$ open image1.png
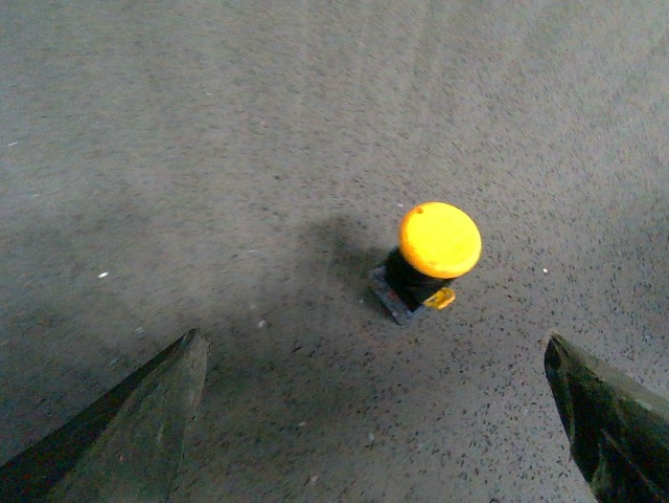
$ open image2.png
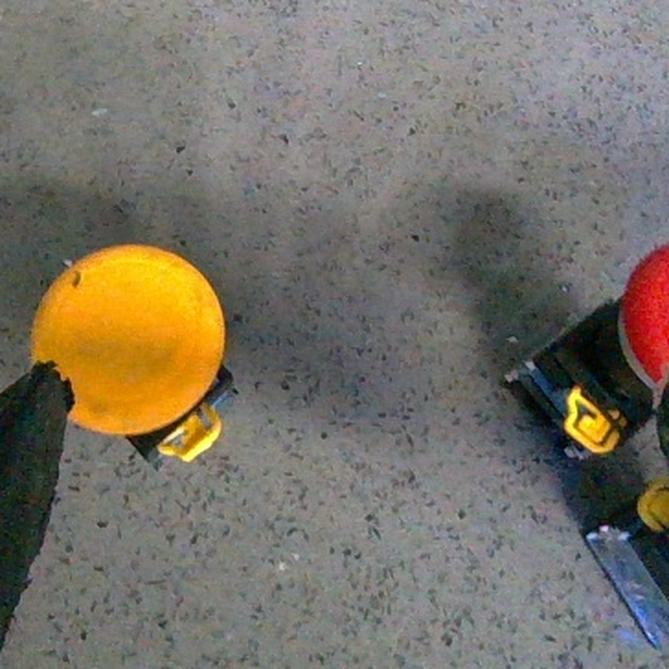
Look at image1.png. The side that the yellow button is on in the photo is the right.
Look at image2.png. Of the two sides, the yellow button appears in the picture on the left.
